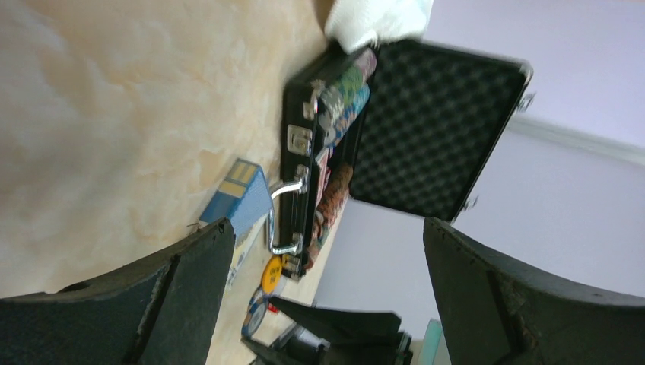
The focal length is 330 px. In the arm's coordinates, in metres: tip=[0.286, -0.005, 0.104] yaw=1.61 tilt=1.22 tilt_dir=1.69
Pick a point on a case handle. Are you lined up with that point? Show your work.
Case handle: at (297, 185)
Where the gripper would land, going straight down: (152, 172)
Gap right in the image ≈ 0.123 m
Gap up in the image ≈ -0.123 m
Image right, in the arm's axes = (cos(yaw), sin(yaw)) = (cos(1.61), sin(1.61)) = (-0.039, 0.999)
Image up, in the arm's axes = (-sin(yaw), cos(yaw)) = (-0.999, -0.039)
Move = gap right × image right + gap up × image up = 0.123 × (-0.039, 0.999) + (-0.123) × (-0.999, -0.039) = (0.118, 0.128) m
Target = tip + move = (0.286, -0.005) + (0.118, 0.128) = (0.404, 0.123) m
Distance to move = √(0.118² + 0.128²) = 0.174 m
Lined up (within 0.02 m)? 0.174 ≥ 0.02, so no
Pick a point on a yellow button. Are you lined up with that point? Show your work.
Yellow button: at (271, 273)
Where the gripper would land, going straight down: (152, 172)
Gap right in the image ≈ 0.092 m
Gap up in the image ≈ -0.268 m
Image right, in the arm's axes = (cos(yaw), sin(yaw)) = (cos(1.61), sin(1.61)) = (-0.039, 0.999)
Image up, in the arm's axes = (-sin(yaw), cos(yaw)) = (-0.999, -0.039)
Move = gap right × image right + gap up × image up = 0.092 × (-0.039, 0.999) + (-0.268) × (-0.999, -0.039) = (0.264, 0.102) m
Target = tip + move = (0.286, -0.005) + (0.264, 0.102) = (0.550, 0.097) m
Distance to move = √(0.264² + 0.102²) = 0.283 m
Lined up (within 0.02 m)? 0.283 ≥ 0.02, so no
